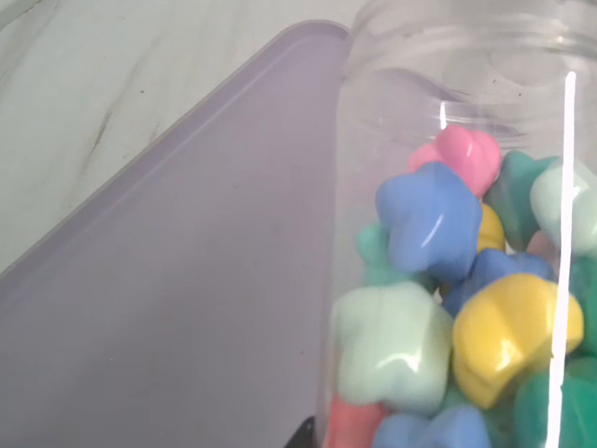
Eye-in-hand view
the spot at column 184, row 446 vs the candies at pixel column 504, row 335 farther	the spot at column 184, row 446
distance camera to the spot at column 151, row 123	0.381 metres
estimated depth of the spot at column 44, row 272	0.349 metres
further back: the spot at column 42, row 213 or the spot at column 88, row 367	the spot at column 42, row 213
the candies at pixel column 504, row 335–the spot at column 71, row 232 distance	0.326 metres
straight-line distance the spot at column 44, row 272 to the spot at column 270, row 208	0.123 metres
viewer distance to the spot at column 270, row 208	0.330 metres
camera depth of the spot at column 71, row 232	0.355 metres
